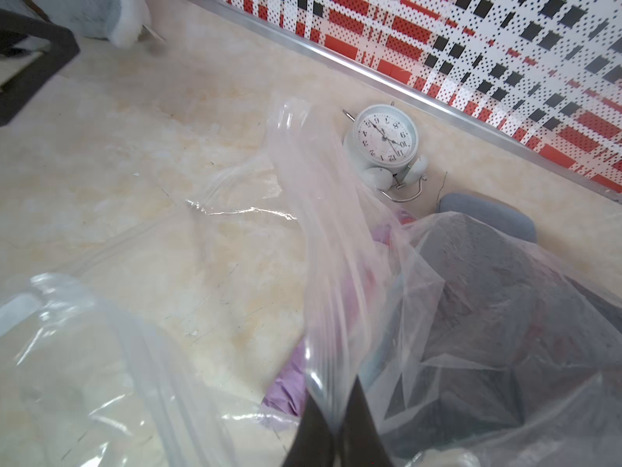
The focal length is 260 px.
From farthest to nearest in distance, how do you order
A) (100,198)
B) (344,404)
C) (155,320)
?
1. (100,198)
2. (155,320)
3. (344,404)

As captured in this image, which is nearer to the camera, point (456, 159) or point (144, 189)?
point (144, 189)

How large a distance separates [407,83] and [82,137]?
55.2cm

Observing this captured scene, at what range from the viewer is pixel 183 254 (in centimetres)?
35.9

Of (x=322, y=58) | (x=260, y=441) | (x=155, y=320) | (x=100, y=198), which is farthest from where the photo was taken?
(x=322, y=58)

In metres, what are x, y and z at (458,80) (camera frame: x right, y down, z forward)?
(0.275, -0.265, 0.460)

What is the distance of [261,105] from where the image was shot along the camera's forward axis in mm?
450

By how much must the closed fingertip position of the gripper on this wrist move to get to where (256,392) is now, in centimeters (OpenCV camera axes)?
(-7.1, 12.8, 22.5)

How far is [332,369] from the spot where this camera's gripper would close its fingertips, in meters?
0.012

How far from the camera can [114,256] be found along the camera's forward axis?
351 mm

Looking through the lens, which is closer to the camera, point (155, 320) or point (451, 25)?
point (155, 320)

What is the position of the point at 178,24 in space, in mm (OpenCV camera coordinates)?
(-239, -354, 489)

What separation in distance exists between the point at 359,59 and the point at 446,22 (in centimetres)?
16.5

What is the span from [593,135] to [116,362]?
31.37 inches

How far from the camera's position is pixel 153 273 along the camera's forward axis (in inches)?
13.74

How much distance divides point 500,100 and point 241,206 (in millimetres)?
495

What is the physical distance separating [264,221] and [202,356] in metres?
0.176

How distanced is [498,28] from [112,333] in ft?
2.148

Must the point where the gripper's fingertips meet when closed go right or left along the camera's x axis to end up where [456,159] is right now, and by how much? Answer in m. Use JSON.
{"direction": "right", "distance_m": 0.262}

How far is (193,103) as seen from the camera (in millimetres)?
436

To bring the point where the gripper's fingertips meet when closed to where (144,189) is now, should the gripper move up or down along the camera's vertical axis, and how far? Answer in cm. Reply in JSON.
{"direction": "up", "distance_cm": 10.7}

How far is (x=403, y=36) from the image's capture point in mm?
441

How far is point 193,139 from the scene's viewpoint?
1.362 feet

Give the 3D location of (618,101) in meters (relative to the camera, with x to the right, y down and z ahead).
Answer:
(0.489, -0.195, 0.373)

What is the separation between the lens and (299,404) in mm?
314

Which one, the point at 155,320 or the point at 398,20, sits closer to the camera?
the point at 155,320

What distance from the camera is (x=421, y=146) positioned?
46.3cm
